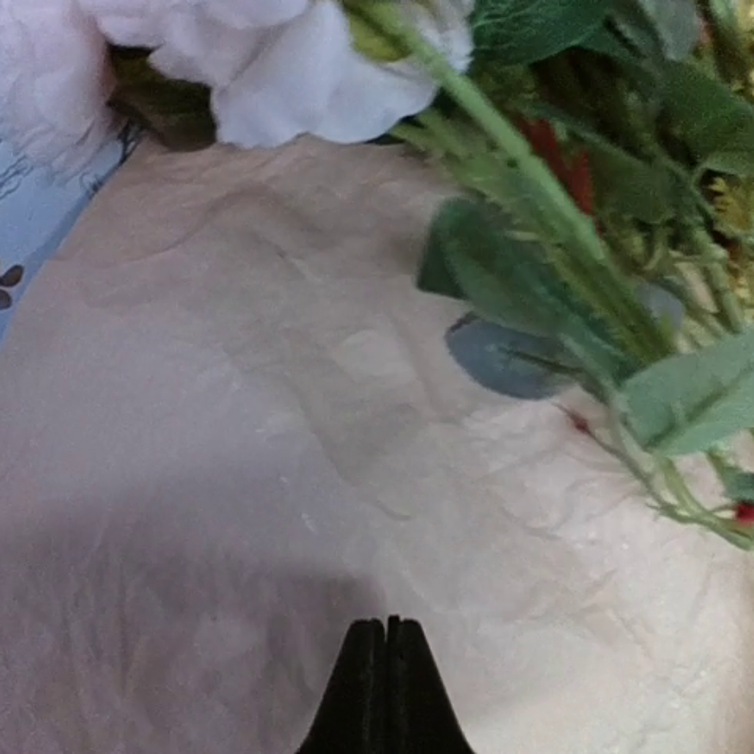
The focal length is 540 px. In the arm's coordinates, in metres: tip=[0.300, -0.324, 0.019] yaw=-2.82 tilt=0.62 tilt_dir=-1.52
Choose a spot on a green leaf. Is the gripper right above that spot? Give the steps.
Green leaf: at (696, 399)
Spot straight below the gripper: (375, 623)
Error right in the picture ≈ 0.041 m
Error up in the picture ≈ 0.043 m
Picture right, in the arm's axes = (cos(yaw), sin(yaw)) = (cos(-2.82), sin(-2.82)) = (-0.949, -0.316)
Picture up, in the arm's axes = (-sin(yaw), cos(yaw)) = (0.316, -0.949)
Move = error right × picture right + error up × picture up = 0.041 × (-0.949, -0.316) + 0.043 × (0.316, -0.949) = (-0.025, -0.054) m
Goal = tip + move = (0.300, -0.324) + (-0.025, -0.054) = (0.275, -0.378) m
Distance to move = √((-0.025)² + (-0.054)²) = 0.060 m
Lined up (within 0.02 m)? 0.060 ≥ 0.02, so no
